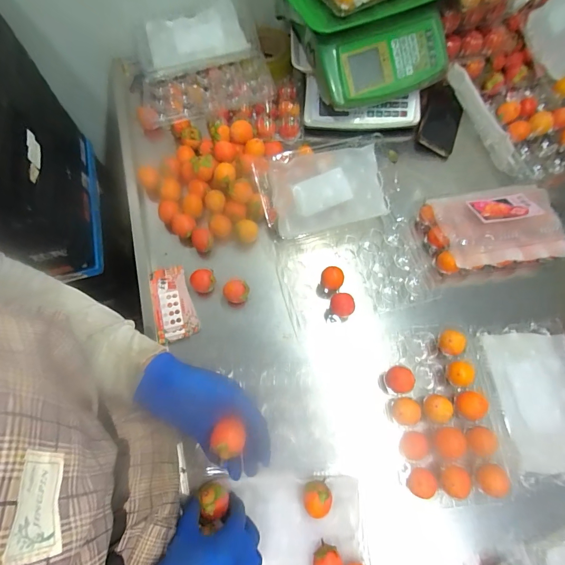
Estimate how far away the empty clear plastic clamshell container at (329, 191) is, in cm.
58.8
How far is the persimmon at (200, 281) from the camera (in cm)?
56.1
